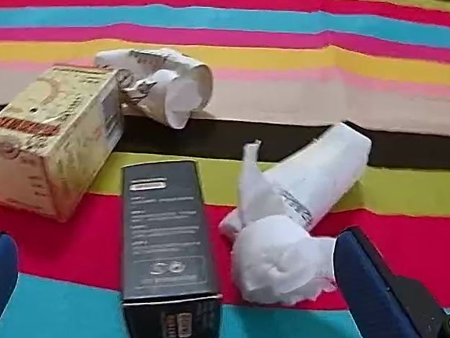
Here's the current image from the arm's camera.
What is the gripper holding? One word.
Nothing

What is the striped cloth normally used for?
Covering a table or bed

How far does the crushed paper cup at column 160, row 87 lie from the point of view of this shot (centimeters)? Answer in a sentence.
In camera coordinates, the crushed paper cup at column 160, row 87 has a depth of 29.1cm.

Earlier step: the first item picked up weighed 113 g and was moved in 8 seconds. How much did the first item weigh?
113 g

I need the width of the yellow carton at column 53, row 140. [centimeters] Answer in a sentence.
The width across the yellow carton at column 53, row 140 works out to 7.0cm.

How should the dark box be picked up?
Grip it gently by its two opposite long sides so that the box isn't crushed.

